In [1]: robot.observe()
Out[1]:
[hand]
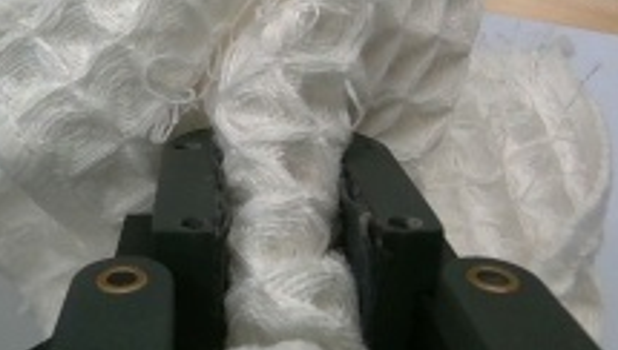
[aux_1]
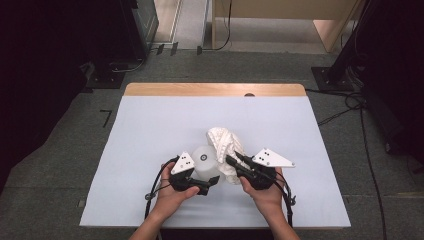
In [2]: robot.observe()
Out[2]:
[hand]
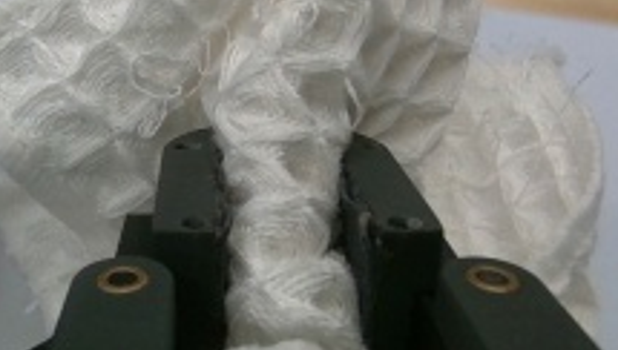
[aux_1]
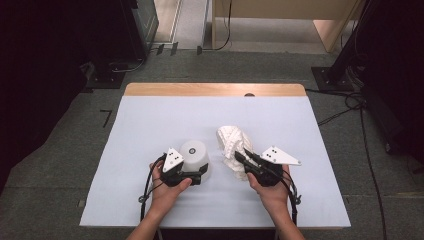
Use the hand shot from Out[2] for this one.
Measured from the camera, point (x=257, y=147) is 0.091 m away.
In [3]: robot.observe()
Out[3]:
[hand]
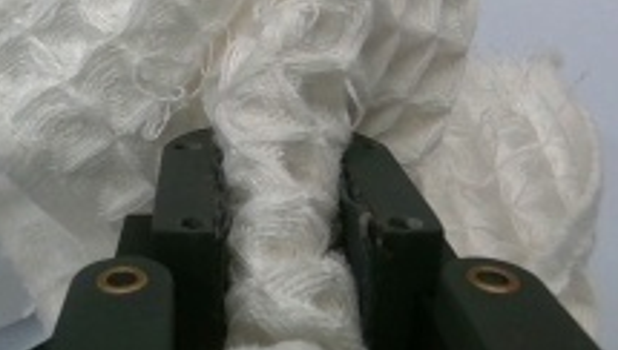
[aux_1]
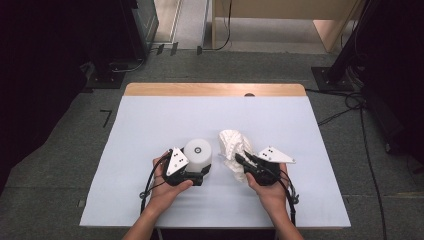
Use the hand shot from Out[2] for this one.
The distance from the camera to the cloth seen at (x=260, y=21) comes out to 0.098 m.
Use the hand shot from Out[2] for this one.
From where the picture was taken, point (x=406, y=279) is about 0.080 m away.
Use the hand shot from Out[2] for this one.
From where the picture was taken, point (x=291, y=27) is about 0.094 m away.
